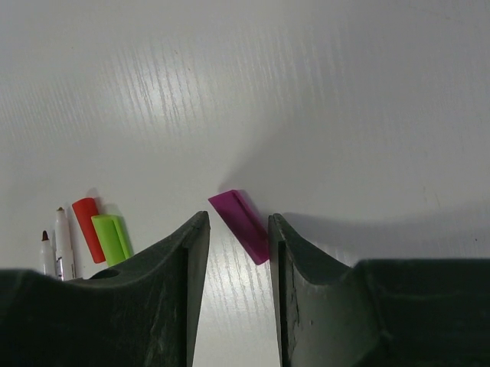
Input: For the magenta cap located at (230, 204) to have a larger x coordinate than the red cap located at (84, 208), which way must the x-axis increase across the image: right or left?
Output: right
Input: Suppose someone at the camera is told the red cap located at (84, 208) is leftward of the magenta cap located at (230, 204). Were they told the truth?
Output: yes
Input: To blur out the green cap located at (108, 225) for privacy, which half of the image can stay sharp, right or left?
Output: right
